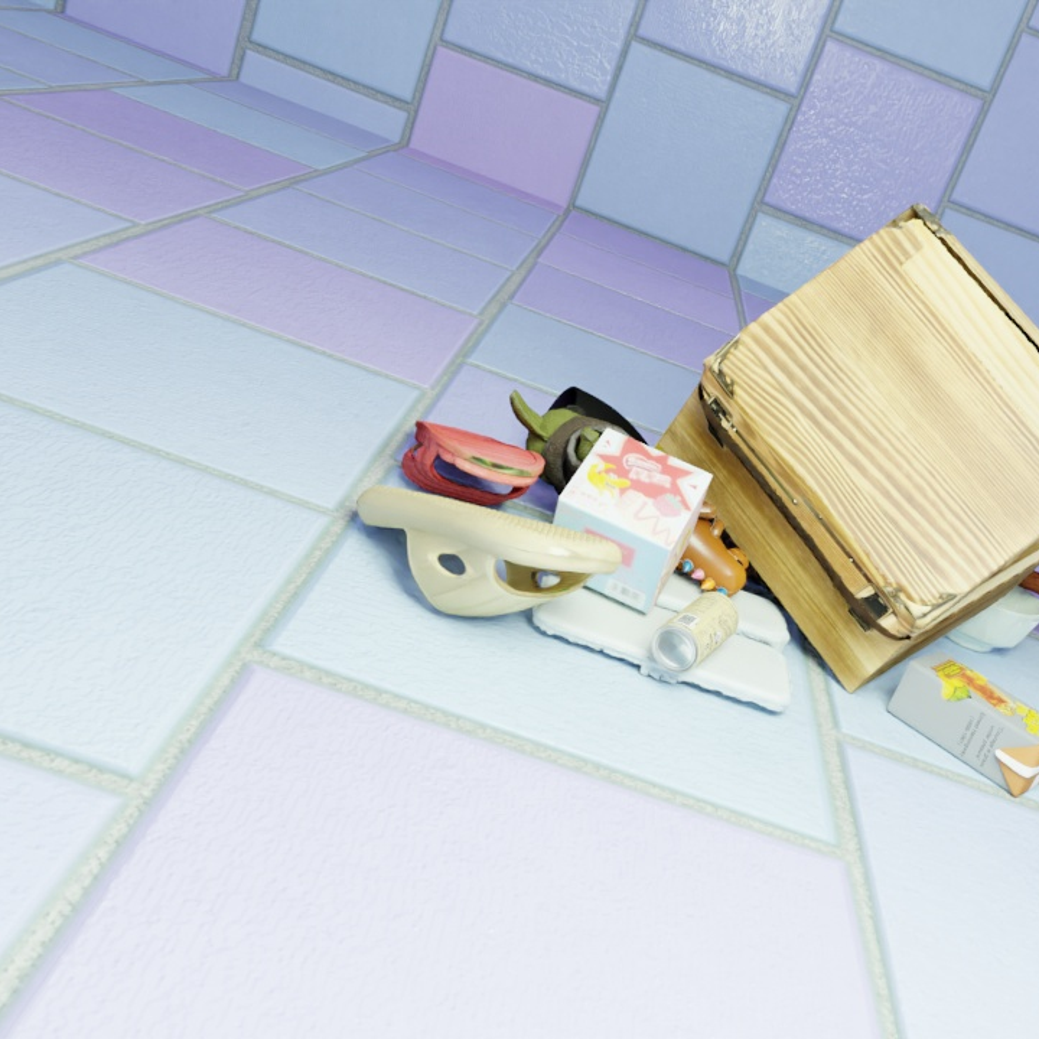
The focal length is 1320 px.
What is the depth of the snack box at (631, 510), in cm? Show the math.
Opposite edges: (656, 449), (590, 589)
Real span: about 11.8 cm
Span in pixels = sqrt((656 - 590)^2 + (589 - 449)^2) = 155 px
Depth = focal length * real span / span in pixels = 1320 * 11.8 / 155 = 100.5 cm
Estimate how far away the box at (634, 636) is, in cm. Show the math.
Opposite edges: (530, 611), (790, 683)
Real span: about 21.2 cm
Span in pixels = sqrt((790 - 530)^2 + (683 - 611)^2) = 270 px
Depth = focal length * real span / span in pixels = 1320 * 21.2 / 270 = 103.6 cm
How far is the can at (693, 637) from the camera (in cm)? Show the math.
Opposite edges: (654, 665), (732, 602)
Real span: about 7.4 cm
Span in pixels = sqrt((732 - 654)^2 + (665 - 602)^2) = 100 px
Depth = focal length * real span / span in pixels = 1320 * 7.4 / 100 = 97.7 cm
